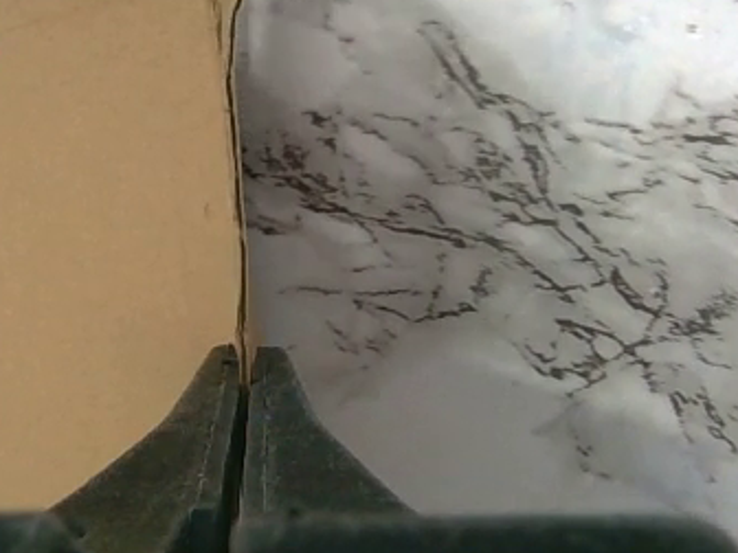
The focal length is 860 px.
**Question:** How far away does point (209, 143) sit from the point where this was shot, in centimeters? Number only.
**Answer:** 18.7

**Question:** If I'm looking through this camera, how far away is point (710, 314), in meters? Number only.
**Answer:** 0.164

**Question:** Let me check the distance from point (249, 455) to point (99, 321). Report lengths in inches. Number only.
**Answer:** 4.6

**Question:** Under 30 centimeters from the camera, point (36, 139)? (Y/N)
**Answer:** Y.

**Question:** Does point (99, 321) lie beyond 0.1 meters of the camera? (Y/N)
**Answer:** Y.

